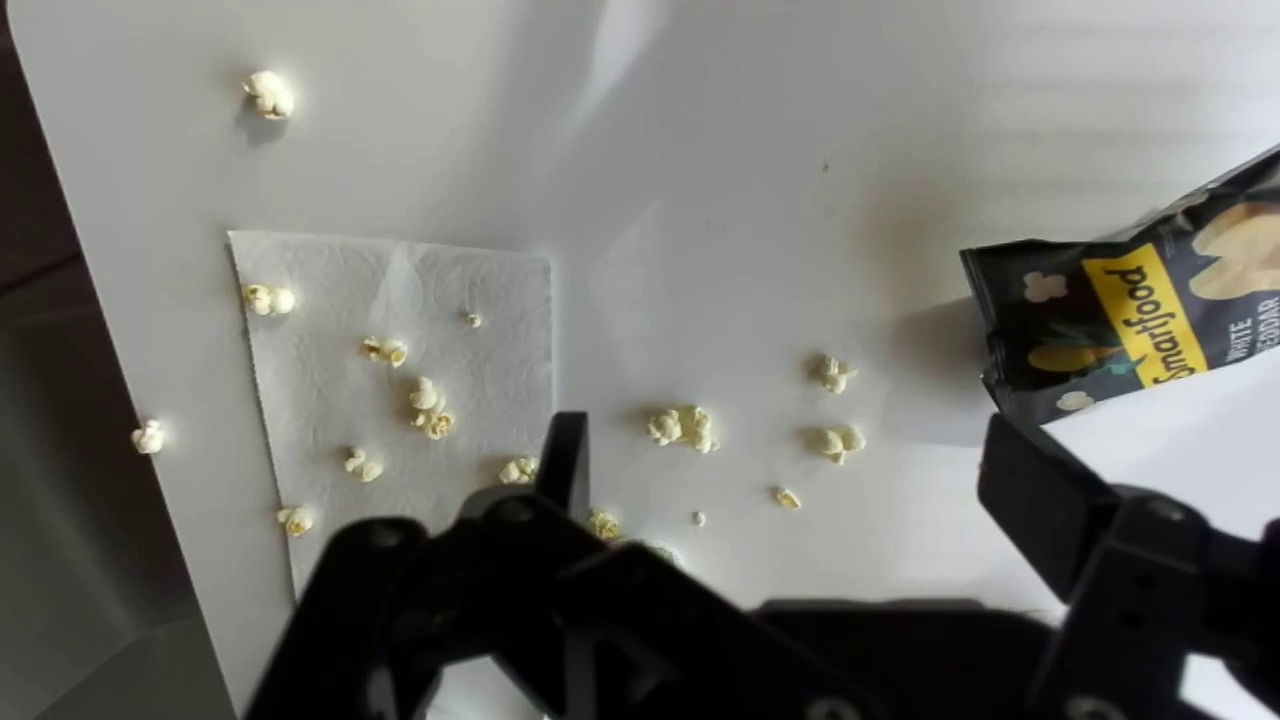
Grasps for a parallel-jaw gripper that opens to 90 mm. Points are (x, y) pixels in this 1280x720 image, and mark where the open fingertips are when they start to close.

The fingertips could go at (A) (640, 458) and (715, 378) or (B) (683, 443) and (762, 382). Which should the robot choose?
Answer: A

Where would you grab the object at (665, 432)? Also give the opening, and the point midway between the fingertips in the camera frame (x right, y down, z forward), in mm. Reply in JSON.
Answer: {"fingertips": [[674, 454], [694, 390]], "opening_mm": 45, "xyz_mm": [23, 35, 431]}

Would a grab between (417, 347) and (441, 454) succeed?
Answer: No

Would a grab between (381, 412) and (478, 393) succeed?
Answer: Yes

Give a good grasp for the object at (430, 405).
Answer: [[400, 410], [460, 397]]

